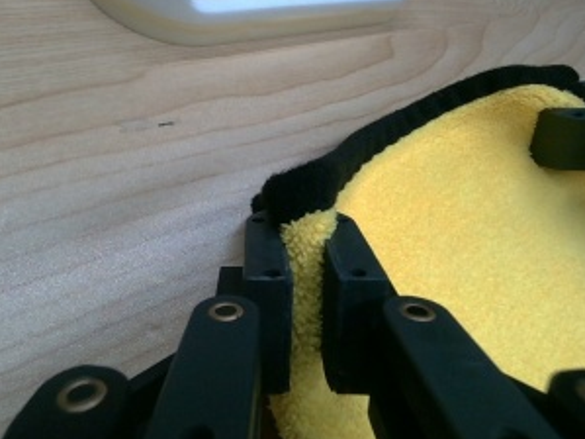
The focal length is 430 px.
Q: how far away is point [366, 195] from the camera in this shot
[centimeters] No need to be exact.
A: around 13 cm
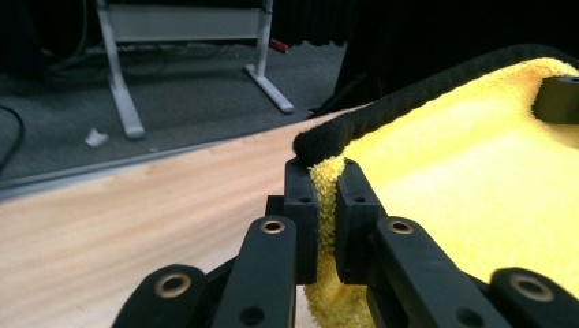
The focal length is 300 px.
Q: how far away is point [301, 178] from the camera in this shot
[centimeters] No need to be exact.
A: around 9 cm
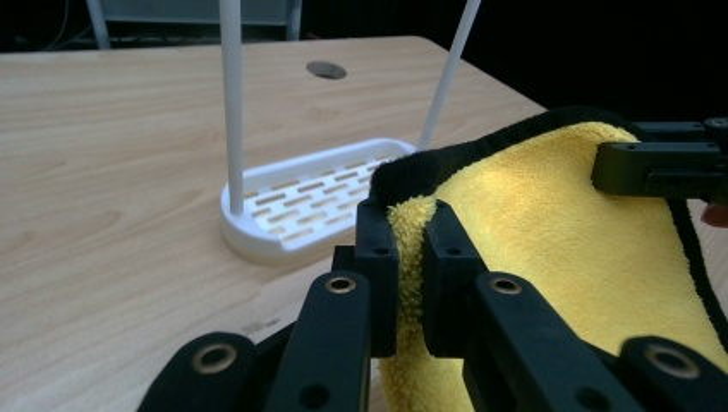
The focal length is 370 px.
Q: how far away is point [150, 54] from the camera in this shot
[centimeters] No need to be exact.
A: around 39 cm
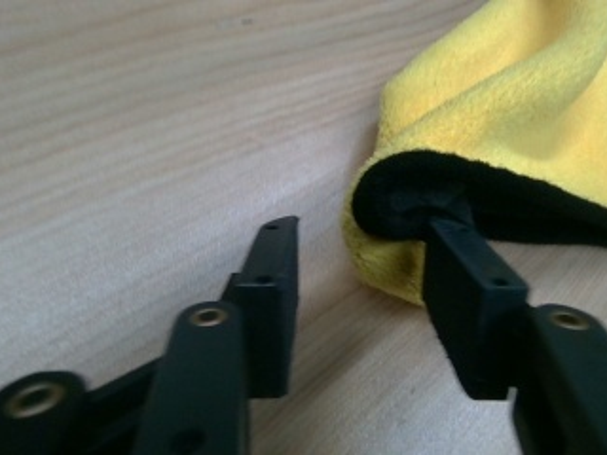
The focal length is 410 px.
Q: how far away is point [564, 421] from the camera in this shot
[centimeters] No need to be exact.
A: around 5 cm
